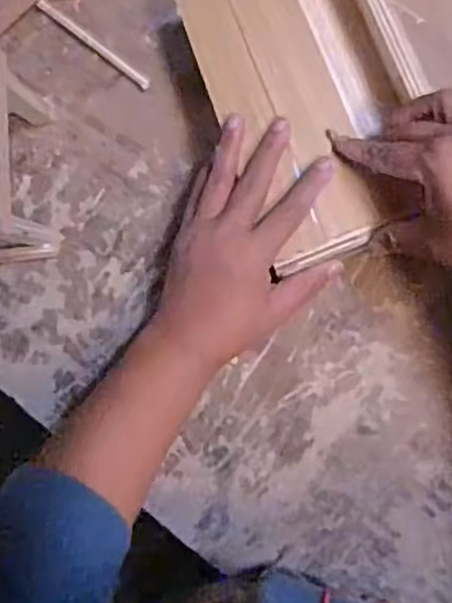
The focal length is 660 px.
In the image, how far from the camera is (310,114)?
43.5 centimetres

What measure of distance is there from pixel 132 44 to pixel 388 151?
0.757ft

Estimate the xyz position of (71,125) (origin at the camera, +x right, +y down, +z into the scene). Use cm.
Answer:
(-12.3, -14.0, 50.3)

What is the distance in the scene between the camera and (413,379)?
1.585 feet

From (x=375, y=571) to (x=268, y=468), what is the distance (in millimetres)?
97

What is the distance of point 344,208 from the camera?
0.43 m

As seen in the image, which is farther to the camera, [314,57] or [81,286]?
[81,286]

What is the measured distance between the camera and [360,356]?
487 mm

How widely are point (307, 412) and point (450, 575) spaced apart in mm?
143

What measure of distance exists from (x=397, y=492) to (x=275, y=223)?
210 mm

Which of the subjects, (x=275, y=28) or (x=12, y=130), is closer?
(x=275, y=28)

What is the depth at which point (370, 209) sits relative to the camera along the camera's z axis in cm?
42.6

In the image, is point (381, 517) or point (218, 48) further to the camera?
point (381, 517)

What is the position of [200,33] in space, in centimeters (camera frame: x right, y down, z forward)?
(-1.8, -18.8, 43.9)

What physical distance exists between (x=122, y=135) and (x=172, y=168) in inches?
1.90

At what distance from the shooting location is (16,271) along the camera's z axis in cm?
50.5

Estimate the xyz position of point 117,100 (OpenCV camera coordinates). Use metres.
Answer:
(-0.086, -0.159, 0.499)

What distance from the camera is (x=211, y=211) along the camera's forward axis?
43.0 cm

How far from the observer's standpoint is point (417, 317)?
0.48 metres

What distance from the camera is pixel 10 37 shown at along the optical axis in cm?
50.3

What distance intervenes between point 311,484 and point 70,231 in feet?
0.84
